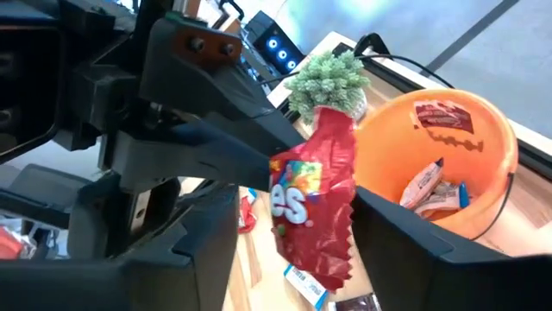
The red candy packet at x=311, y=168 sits 25 mm from the gripper's fingertips.
